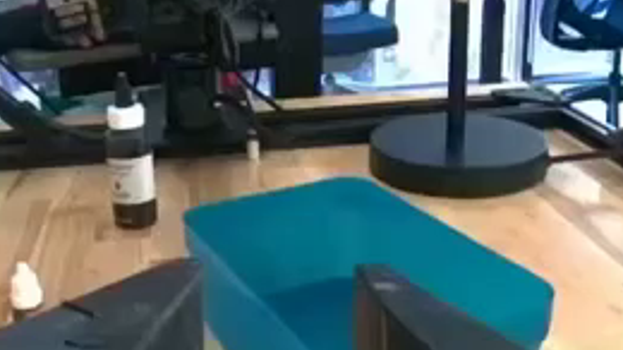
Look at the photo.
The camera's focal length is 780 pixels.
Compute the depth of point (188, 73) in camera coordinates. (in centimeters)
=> 73.5
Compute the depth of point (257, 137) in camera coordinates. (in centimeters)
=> 75.0
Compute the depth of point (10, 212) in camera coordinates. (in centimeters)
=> 63.0
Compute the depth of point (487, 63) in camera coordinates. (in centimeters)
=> 297.6
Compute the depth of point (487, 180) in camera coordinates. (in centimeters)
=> 64.3
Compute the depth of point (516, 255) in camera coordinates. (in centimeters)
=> 54.9
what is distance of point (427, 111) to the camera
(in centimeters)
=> 82.5
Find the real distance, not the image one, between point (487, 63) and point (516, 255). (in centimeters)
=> 252.2
